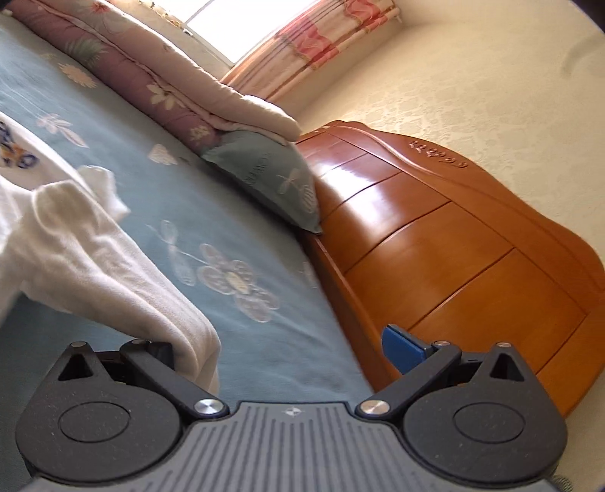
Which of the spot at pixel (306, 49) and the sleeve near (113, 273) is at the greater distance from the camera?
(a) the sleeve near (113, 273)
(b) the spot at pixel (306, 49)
b
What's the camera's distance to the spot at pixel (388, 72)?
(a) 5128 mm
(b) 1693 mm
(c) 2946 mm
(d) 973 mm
b
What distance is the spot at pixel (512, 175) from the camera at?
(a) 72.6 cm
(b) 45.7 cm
a
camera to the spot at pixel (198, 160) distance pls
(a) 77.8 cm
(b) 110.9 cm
a
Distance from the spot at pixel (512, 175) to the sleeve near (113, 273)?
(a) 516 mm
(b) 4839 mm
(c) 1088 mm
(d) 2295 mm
c
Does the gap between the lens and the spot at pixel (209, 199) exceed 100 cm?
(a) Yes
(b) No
b
